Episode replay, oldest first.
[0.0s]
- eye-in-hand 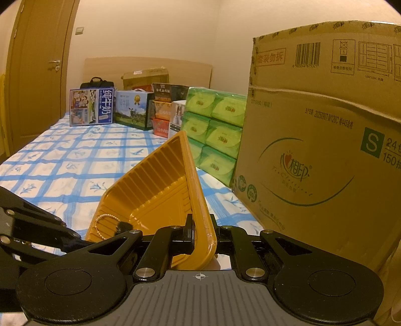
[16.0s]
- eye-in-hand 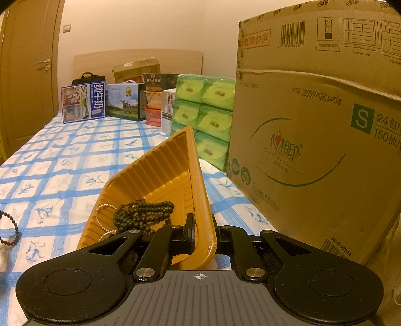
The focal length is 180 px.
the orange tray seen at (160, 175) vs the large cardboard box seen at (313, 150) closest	the large cardboard box
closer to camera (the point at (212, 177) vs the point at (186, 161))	the point at (186, 161)
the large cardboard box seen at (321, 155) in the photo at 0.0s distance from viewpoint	22.5cm
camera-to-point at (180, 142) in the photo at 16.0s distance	29.9cm
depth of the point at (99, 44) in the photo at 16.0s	132.4cm
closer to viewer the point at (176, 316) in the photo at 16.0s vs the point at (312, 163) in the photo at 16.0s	the point at (176, 316) in the photo at 16.0s
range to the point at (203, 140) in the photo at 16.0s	55.5cm
